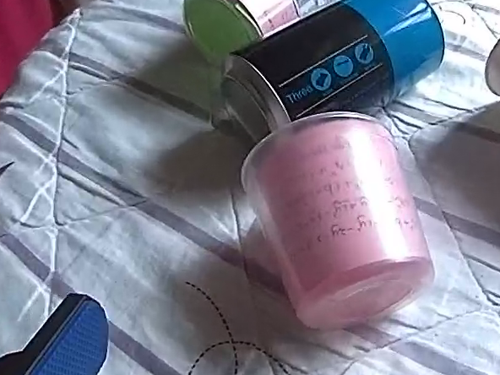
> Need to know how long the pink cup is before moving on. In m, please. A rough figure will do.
0.08
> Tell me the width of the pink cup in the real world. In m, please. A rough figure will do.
0.06
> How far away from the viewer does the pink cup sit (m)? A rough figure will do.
0.19
